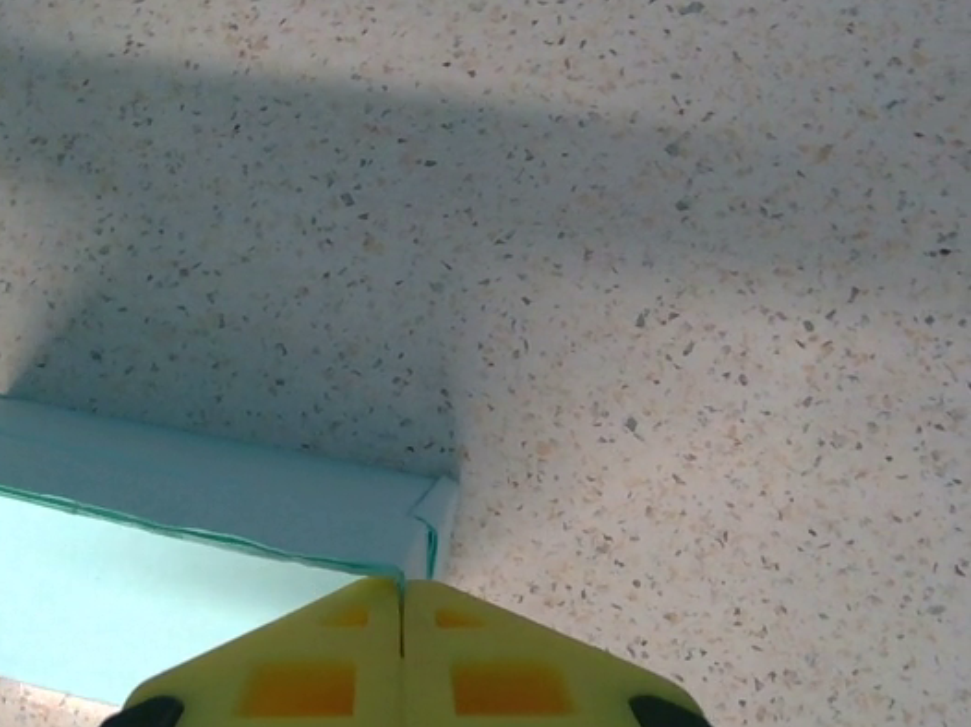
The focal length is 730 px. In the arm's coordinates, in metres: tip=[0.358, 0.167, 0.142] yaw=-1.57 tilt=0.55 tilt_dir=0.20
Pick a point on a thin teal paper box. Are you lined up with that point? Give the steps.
Thin teal paper box: pixel (50, 547)
Going straight down, the gripper lands at: (450, 500)
Error right in the image ≈ -0.061 m
Error up in the image ≈ 0.004 m
Image right, in the arm's axes = (cos(yaw), sin(yaw)) = (cos(-1.57), sin(-1.57)) = (0.001, -1.000)
Image up, in the arm's axes = (-sin(yaw), cos(yaw)) = (1.000, 0.001)
Move = error right × image right + error up × image up = -0.061 × (0.001, -1.000) + 0.004 × (1.000, 0.001) = (0.004, 0.061) m
Target = tip + move = (0.358, 0.167) + (0.004, 0.061) = (0.362, 0.228) m
Length of the move = √(0.004² + 0.061²) = 0.061 m
Lined up (within 0.02 m)? 0.061 ≥ 0.02, so no
